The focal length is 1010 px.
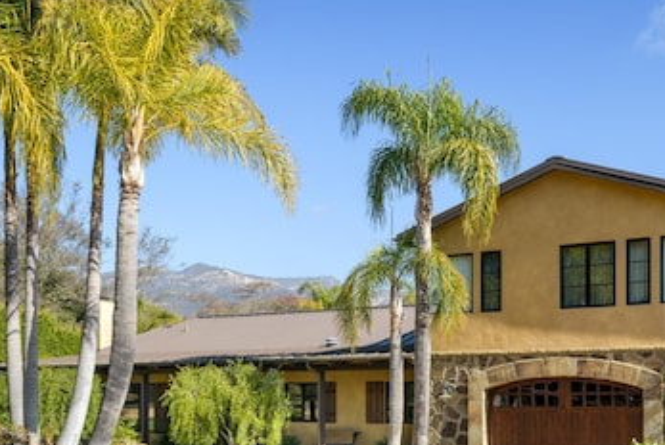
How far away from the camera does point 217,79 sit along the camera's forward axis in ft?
52.9

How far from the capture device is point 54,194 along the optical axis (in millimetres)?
18257

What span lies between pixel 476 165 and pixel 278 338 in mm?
10337

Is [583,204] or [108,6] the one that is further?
[583,204]

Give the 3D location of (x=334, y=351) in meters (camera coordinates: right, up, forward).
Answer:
(0.06, -3.41, 26.76)

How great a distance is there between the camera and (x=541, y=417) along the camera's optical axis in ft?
75.6

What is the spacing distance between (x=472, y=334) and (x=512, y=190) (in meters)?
3.57

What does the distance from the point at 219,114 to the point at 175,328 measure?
19.4 meters

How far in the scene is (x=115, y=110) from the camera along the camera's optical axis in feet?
52.4

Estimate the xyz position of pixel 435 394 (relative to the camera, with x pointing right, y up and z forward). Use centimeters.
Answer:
(253, -419, 2459)

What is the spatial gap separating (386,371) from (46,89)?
1444cm

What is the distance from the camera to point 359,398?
28.5 meters

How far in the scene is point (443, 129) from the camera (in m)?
22.6

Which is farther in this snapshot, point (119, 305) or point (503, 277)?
point (503, 277)

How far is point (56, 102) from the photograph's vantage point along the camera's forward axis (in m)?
15.7

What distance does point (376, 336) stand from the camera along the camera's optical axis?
27.7 metres

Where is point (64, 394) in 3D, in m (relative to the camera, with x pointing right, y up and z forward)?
(-7.03, -4.52, 27.29)

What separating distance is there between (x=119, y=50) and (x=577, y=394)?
13.1 meters

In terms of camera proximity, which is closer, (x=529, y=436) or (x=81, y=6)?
(x=81, y=6)

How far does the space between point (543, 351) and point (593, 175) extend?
4172 millimetres

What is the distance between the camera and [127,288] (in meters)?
15.7
